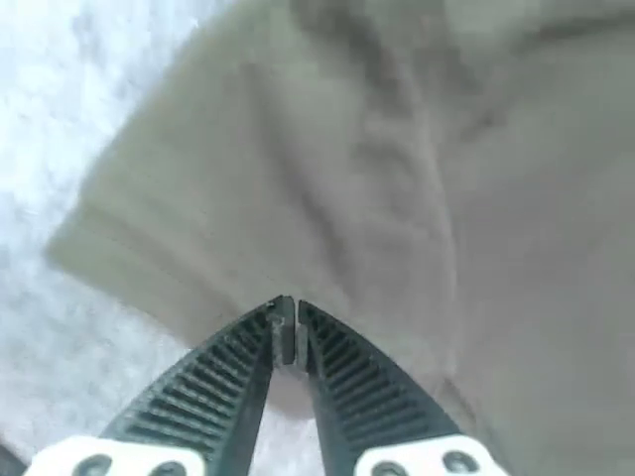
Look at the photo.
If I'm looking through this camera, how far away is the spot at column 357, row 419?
About 0.086 m
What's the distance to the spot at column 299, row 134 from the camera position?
About 0.132 m
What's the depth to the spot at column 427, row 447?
About 0.075 m
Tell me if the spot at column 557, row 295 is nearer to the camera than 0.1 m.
No
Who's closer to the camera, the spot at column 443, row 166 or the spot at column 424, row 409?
The spot at column 424, row 409
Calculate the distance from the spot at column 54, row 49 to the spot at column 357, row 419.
About 0.127 m
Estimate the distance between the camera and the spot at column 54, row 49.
About 0.125 m
